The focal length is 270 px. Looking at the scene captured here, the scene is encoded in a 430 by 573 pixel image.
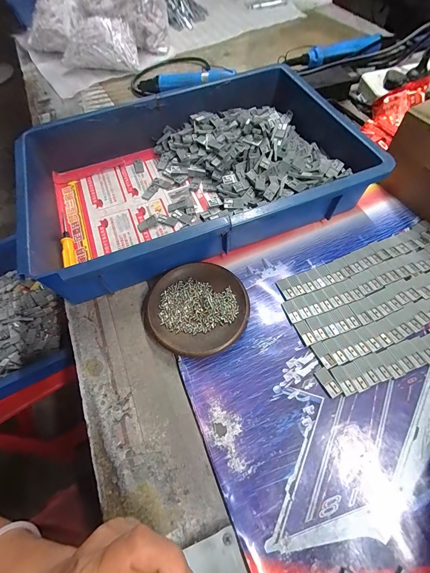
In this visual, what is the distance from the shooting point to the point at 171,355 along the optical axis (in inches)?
11.66

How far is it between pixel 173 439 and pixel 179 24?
943mm

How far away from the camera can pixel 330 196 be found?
0.31 meters

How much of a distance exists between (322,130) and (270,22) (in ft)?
1.97

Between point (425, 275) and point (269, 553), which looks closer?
point (269, 553)

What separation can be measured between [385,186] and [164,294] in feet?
1.17

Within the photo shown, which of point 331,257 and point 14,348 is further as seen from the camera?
point 14,348

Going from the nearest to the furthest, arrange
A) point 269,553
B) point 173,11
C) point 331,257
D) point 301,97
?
point 269,553 → point 331,257 → point 301,97 → point 173,11

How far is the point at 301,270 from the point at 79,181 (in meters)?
0.38

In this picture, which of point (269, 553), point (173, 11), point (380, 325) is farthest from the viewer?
point (173, 11)

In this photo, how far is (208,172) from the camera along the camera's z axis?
41.2cm

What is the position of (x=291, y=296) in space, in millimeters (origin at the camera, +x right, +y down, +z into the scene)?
(91, 12, 322)

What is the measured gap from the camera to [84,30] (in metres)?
0.56

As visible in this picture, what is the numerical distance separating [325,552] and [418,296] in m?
0.27

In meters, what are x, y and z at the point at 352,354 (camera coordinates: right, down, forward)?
(0.145, 0.071, 0.285)

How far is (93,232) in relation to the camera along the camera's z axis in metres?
0.38

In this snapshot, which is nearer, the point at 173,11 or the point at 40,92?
the point at 40,92

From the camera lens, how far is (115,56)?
587mm

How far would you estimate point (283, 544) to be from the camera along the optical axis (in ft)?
0.71

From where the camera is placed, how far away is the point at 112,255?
0.27 meters

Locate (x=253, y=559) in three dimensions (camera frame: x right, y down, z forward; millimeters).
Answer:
(30, 213, 211)

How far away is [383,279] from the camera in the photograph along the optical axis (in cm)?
32.5

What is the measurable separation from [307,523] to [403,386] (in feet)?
0.51
